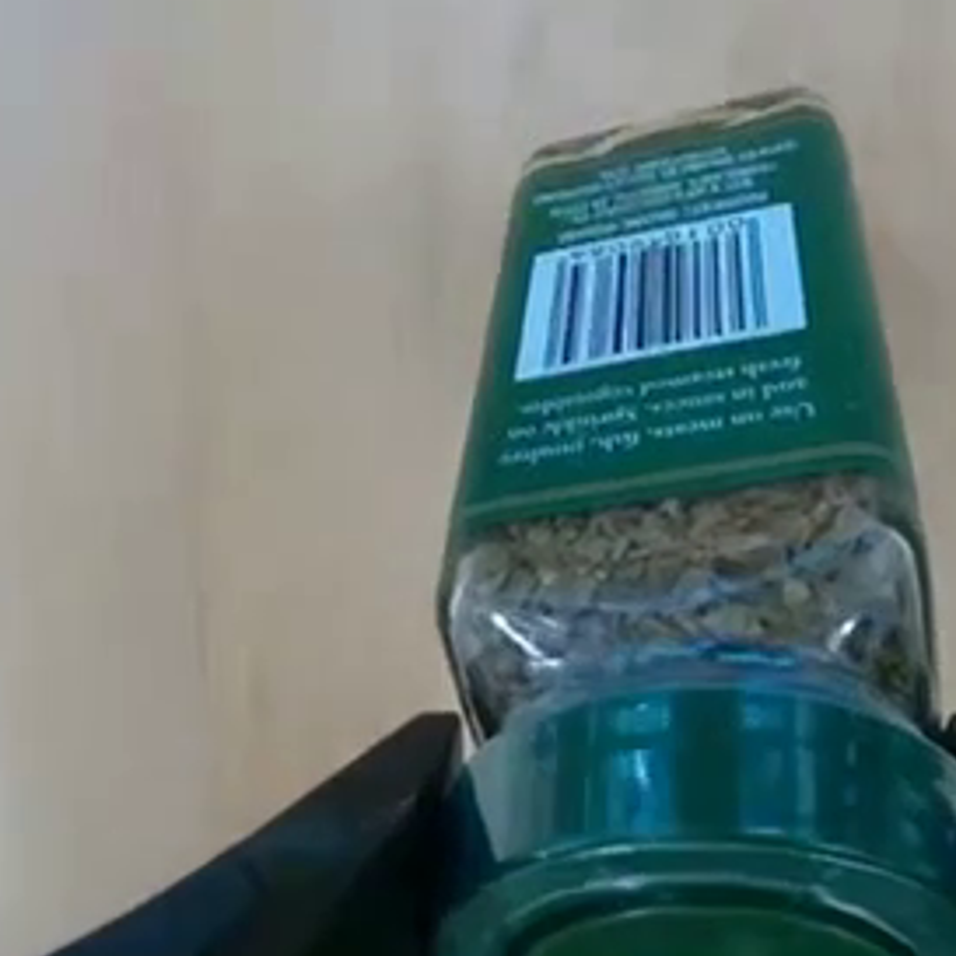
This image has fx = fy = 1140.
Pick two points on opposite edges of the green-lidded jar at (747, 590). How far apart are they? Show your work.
Real size: about 4.0 cm
Edge pixels: (444, 629), (927, 568)
Apparent size = sqrt((927 - 444)^2 + (629 - 568)^2) = 487 px
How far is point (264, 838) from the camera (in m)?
0.08
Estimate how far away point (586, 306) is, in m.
0.11
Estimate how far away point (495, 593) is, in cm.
9.4
